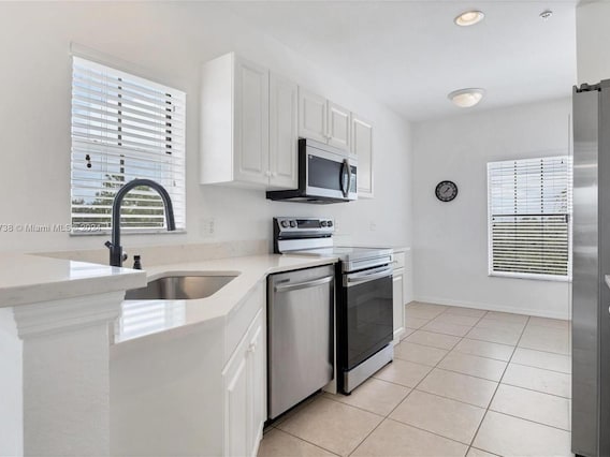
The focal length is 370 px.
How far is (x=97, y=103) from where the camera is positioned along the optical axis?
1.87m

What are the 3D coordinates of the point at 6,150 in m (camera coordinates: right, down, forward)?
(-1.24, -0.32, 1.54)

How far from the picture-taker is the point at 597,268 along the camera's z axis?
65.4 inches

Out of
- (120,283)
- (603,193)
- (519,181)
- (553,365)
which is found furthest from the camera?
(519,181)

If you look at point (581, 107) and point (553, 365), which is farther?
point (553, 365)

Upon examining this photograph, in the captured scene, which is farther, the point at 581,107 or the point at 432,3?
the point at 432,3

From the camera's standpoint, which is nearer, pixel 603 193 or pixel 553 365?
pixel 603 193

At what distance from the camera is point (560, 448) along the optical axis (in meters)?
1.82

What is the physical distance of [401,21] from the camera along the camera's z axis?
2687mm

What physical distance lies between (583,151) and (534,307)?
3.44 m

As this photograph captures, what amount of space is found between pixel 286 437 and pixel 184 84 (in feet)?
6.95

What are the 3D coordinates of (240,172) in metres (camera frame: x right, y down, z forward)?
(-0.39, -0.34, 2.22)

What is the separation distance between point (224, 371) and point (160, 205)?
4.47 feet

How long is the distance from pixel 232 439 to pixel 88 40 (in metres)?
1.92

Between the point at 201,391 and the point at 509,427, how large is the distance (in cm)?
190

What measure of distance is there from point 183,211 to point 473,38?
2602mm

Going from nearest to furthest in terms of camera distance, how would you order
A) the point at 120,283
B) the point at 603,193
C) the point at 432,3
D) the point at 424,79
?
the point at 120,283 < the point at 603,193 < the point at 432,3 < the point at 424,79

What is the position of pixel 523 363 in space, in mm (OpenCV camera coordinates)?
(1767, 1089, 2955)

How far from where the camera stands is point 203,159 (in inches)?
91.0

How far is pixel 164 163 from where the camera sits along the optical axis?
7.22 ft

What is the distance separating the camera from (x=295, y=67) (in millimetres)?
3168

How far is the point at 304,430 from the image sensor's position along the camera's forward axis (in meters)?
2.01

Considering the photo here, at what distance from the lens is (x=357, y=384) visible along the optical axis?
8.25 ft
